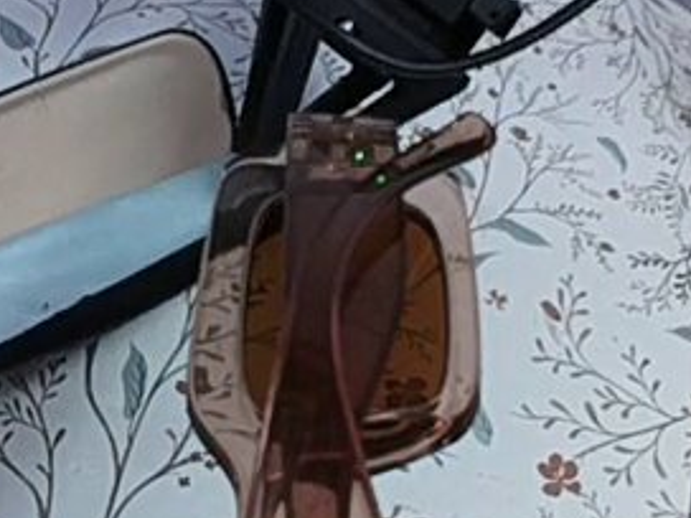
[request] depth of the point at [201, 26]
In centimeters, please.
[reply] 42
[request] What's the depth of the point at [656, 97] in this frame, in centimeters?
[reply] 51
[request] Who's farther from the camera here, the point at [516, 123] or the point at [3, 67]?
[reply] point at [516, 123]
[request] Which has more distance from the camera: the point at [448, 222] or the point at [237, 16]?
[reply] point at [237, 16]
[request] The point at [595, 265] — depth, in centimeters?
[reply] 38
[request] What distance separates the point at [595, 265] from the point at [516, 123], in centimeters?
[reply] 10
